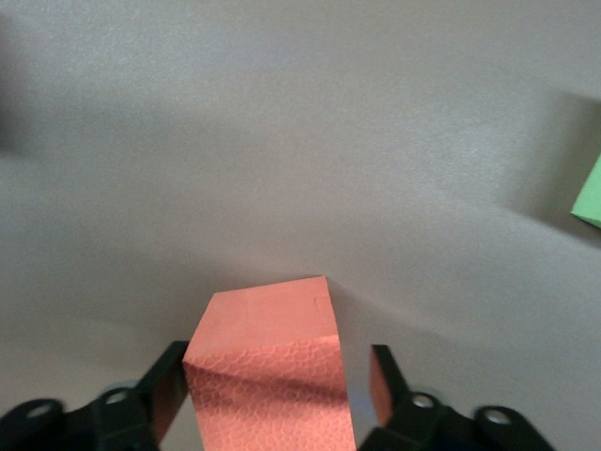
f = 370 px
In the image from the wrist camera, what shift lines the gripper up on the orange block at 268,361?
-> left 0.2cm and up 1.9cm
